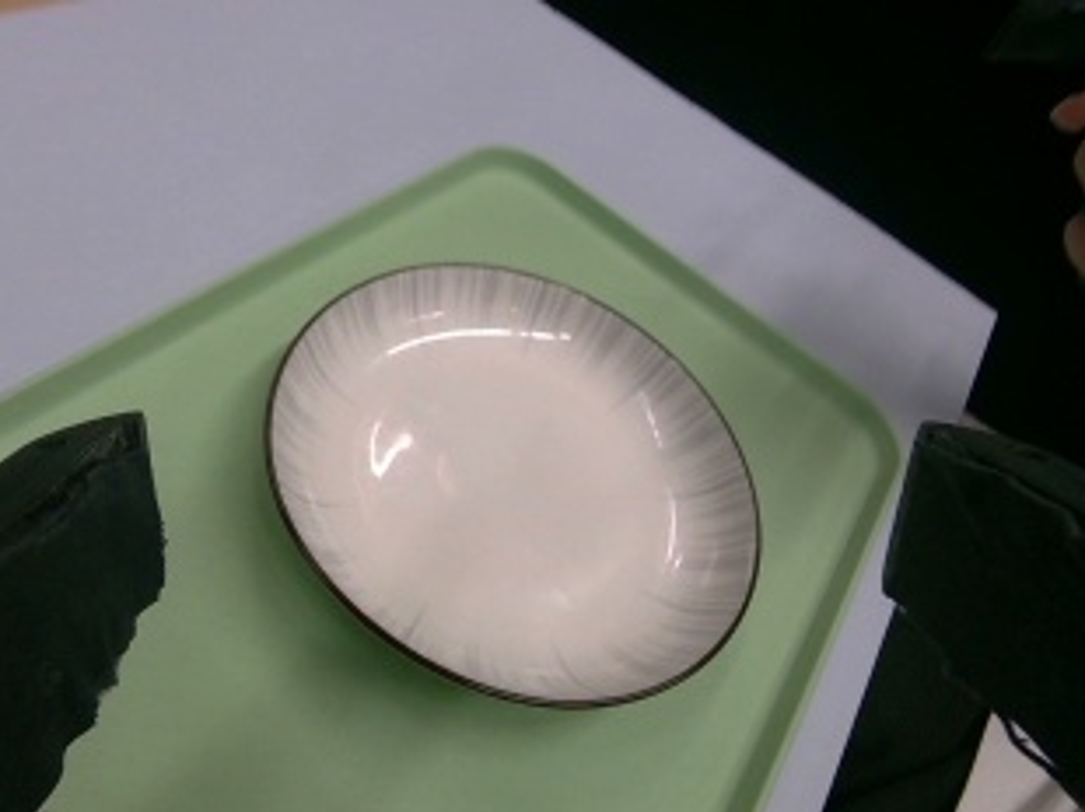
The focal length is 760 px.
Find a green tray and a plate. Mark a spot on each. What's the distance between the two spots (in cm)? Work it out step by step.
Green tray: pixel (278, 733), depth ≈ 22.2 cm
Plate: pixel (509, 477), depth ≈ 29.4 cm
Offset in the image plane ≈ 10.1 cm
Depth offset = 29.4 - 22.2 = 7.2 cm
Distance = sqrt(offset in the image plane^2 + depth offset^2) = sqrt(10.1^2 + 7.2^2) = 12.4 cm
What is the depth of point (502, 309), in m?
0.325
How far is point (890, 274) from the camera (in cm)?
48.4
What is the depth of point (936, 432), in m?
0.082
